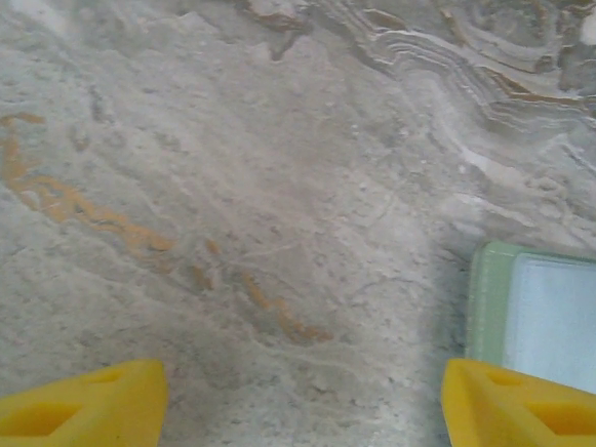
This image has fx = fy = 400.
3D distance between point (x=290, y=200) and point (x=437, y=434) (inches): 3.5
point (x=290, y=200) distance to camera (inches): 4.9
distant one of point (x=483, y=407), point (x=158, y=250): point (x=158, y=250)
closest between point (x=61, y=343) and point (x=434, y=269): point (x=61, y=343)
